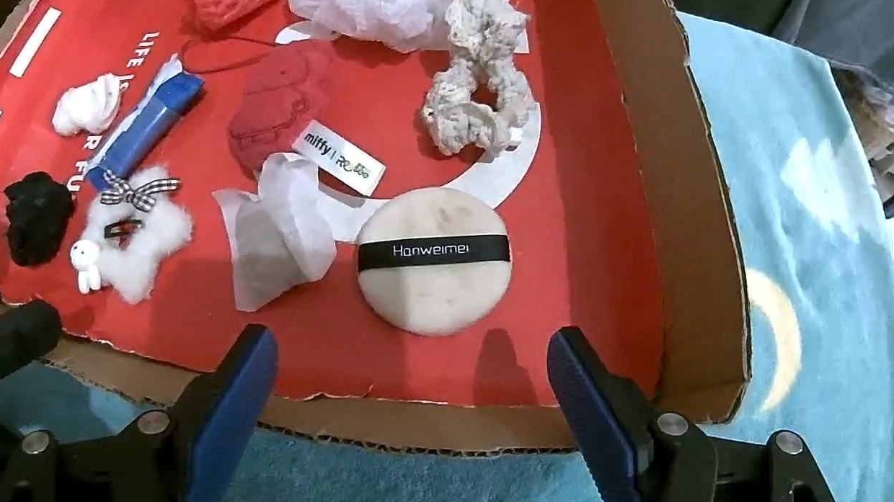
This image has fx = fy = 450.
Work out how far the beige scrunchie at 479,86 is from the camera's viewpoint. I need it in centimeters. 18.7 cm, roughly.
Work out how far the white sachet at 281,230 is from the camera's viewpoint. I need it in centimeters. 14.7 cm, roughly.
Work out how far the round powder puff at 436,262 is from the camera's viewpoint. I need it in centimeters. 14.9 cm, roughly.
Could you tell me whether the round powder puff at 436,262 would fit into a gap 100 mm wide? yes
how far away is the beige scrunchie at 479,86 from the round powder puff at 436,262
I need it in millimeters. Somewhere around 84 mm.
